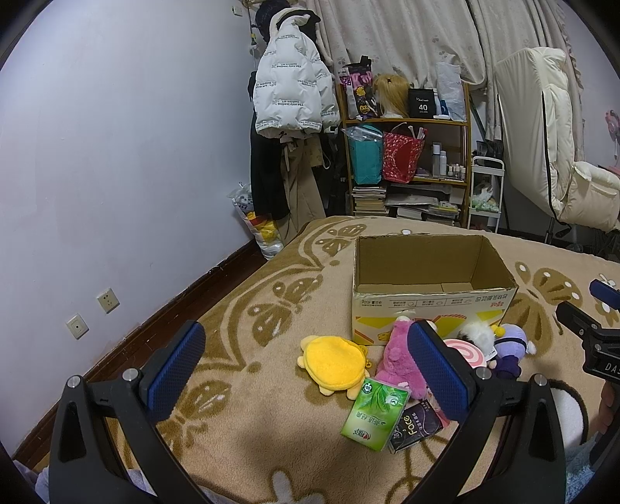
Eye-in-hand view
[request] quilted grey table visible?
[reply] No.
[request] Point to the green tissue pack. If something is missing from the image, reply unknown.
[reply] column 374, row 414
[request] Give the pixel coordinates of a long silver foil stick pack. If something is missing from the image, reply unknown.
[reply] unknown
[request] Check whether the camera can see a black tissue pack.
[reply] Yes.
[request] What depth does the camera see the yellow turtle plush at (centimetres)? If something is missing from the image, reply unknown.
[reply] 27.5
